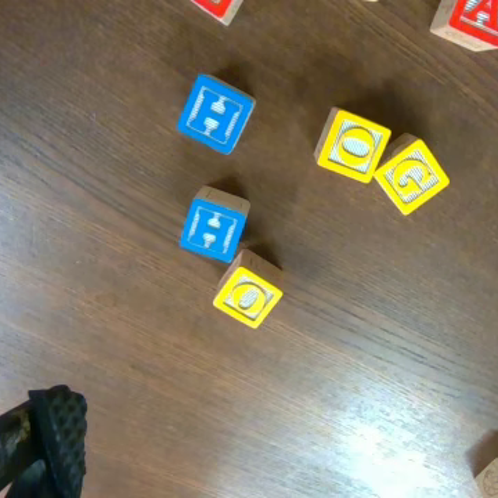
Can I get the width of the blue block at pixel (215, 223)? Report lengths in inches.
1.2 in
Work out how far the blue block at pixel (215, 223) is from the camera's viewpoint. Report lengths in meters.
0.244 m
